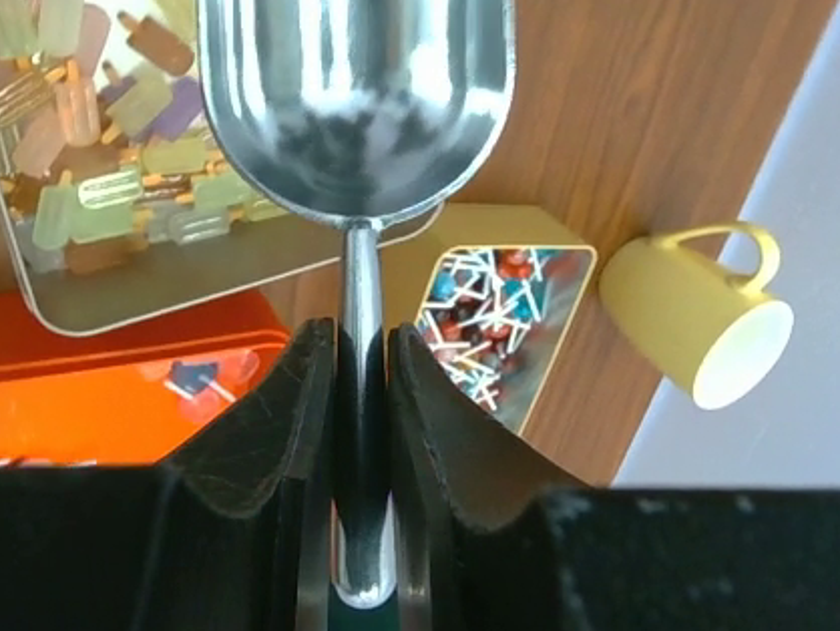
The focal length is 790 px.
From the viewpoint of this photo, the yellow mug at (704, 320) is 19 in away.
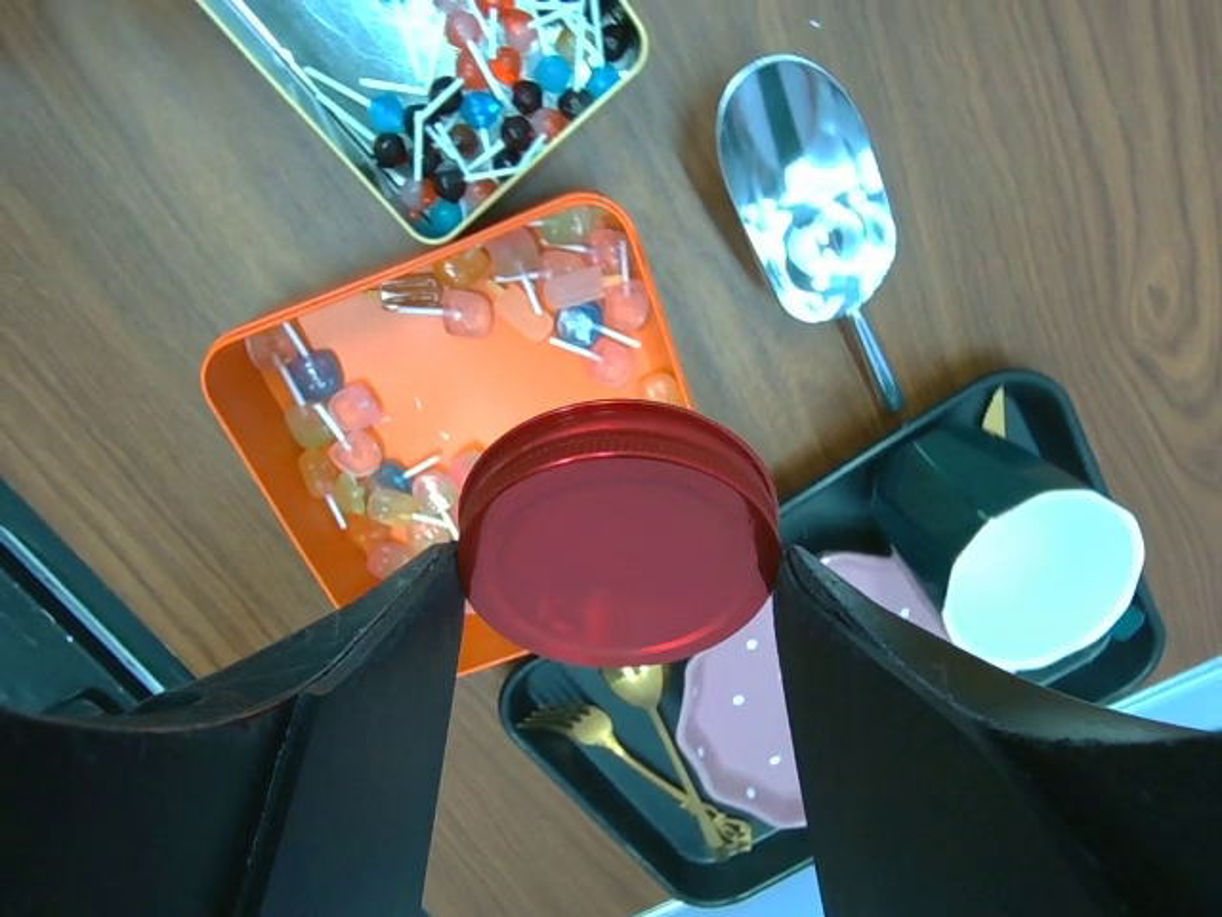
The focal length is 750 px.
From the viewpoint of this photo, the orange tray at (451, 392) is 14 in away.
